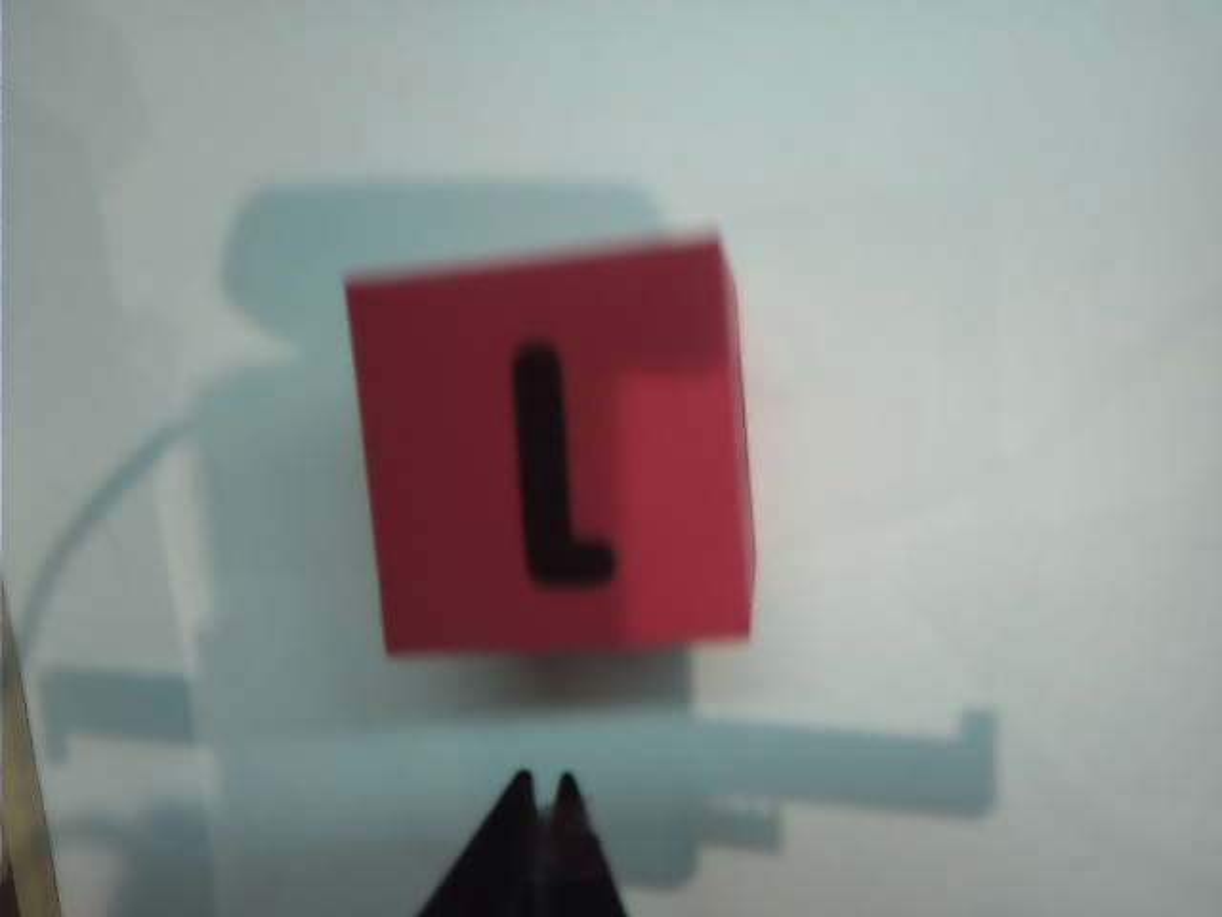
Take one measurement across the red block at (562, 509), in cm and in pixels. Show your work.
True size: about 5.1 cm
Edge pixels: (537, 259), (576, 647)
Size in pixels = sqrt((576 - 537)^2 + (647 - 259)^2) = 390 px
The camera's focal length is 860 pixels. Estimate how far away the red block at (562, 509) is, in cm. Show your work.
Depth = focal length * true size / size in pixels = 860 * 5.1 / 390 = 11.2 cm
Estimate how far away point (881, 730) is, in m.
0.16
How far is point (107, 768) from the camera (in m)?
0.19
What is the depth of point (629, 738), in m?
0.17
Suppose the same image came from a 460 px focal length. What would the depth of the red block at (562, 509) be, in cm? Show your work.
Depth = focal length * true size / size in pixels = 460 * 5.1 / 390 = 6.0 cm
